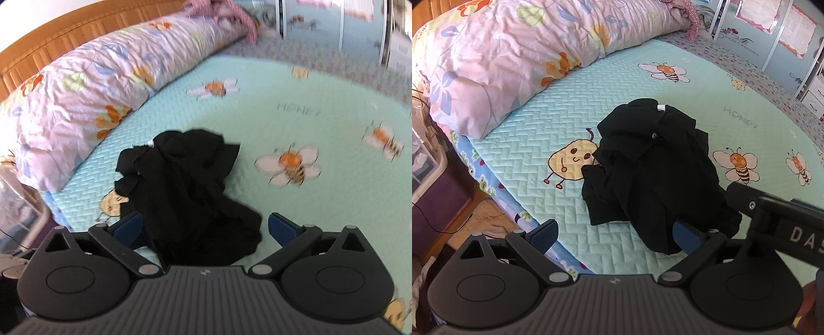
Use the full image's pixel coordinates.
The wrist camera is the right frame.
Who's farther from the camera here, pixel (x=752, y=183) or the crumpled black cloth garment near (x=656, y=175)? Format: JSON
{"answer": "pixel (x=752, y=183)"}
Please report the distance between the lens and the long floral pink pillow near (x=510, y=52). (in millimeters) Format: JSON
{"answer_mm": 291}
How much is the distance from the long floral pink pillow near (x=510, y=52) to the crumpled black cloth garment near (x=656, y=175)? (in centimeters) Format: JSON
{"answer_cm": 37.8}
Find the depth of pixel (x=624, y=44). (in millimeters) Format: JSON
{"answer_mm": 577}
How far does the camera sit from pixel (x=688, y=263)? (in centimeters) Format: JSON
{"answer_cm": 6.5}
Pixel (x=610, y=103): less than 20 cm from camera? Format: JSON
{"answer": false}
